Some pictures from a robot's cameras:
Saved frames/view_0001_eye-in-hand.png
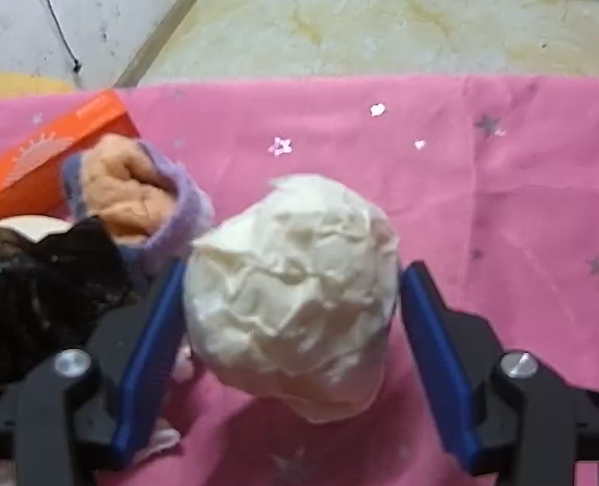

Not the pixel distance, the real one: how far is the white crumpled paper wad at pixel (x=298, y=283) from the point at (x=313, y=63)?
about 1.418 m
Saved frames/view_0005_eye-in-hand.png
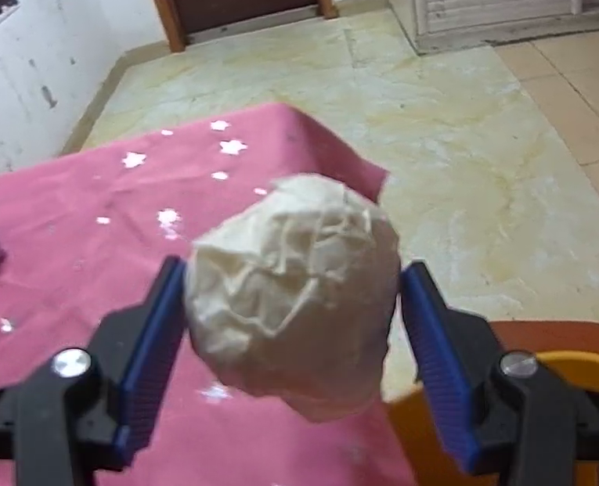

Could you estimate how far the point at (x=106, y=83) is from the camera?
about 2.153 m
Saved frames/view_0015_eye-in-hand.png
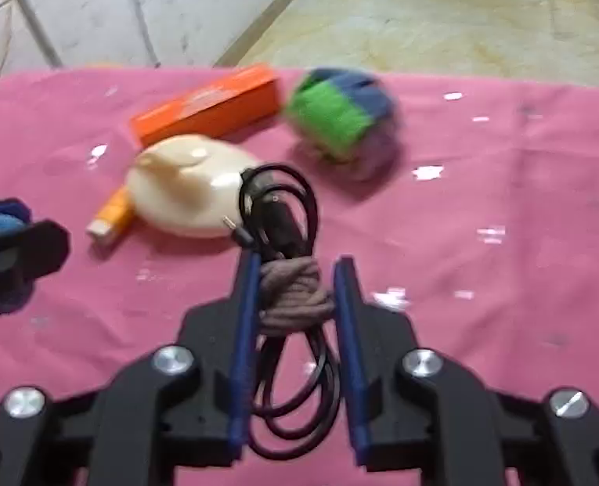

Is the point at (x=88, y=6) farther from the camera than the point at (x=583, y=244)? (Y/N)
Y
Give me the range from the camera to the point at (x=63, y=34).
about 0.986 m
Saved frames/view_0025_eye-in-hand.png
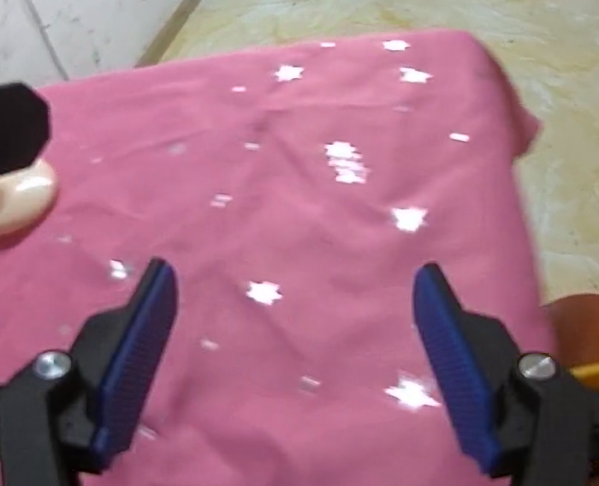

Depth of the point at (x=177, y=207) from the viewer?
about 0.228 m
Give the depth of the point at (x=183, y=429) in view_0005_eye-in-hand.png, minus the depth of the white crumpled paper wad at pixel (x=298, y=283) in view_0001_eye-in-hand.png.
0.088 m
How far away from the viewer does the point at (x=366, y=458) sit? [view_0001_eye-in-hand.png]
about 0.125 m
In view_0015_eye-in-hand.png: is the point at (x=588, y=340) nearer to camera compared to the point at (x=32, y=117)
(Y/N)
Y
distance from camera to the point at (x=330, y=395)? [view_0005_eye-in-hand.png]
about 0.101 m
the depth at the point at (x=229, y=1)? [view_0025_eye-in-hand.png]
about 1.927 m
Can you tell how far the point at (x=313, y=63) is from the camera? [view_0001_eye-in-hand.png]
about 1.398 m
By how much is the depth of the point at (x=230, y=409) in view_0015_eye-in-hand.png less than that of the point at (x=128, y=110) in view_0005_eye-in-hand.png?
1.933 m
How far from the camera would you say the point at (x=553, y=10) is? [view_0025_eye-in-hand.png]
about 1.407 m
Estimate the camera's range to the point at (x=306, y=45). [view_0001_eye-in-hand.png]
about 1.453 m
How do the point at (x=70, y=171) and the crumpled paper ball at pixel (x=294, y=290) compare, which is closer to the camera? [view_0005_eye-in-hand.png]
the crumpled paper ball at pixel (x=294, y=290)
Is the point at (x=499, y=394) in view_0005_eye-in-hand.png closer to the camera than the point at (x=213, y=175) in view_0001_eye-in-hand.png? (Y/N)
Y
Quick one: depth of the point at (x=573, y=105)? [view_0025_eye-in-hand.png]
about 1.159 m
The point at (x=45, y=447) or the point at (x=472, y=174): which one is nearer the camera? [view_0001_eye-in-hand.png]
the point at (x=45, y=447)
